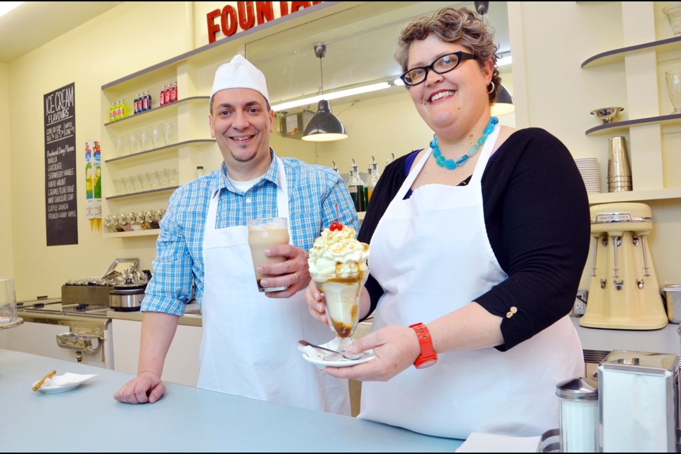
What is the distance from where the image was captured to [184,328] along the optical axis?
3.01 m

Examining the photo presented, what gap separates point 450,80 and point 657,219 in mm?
1820

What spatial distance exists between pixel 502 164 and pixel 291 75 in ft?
9.92

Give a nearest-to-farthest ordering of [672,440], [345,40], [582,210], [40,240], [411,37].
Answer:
[672,440] → [582,210] → [411,37] → [345,40] → [40,240]

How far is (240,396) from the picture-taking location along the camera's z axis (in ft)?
4.09

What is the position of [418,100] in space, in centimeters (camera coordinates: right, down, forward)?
(19, -30, 124)

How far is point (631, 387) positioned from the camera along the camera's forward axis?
722 mm

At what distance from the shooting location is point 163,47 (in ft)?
14.8

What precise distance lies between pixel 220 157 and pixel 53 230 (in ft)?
8.80

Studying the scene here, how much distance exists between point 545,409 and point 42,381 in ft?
4.03

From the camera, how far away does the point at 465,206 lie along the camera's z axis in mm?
1156

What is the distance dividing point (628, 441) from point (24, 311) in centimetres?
446

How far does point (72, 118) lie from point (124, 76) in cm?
105

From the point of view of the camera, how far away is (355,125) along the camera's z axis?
12.5 feet

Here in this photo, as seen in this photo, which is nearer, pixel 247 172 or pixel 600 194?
pixel 247 172

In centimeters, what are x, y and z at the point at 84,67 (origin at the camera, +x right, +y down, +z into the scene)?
(-256, -160, 521)

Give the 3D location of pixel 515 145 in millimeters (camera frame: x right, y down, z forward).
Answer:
(382, -177, 1135)

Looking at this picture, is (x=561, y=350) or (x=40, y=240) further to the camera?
(x=40, y=240)

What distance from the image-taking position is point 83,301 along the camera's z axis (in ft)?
13.4

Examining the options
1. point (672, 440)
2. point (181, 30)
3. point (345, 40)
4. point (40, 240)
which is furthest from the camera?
point (40, 240)

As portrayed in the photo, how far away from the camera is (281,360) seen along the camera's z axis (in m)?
1.70

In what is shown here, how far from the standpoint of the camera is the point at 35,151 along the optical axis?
581 cm

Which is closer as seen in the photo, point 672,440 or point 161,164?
point 672,440
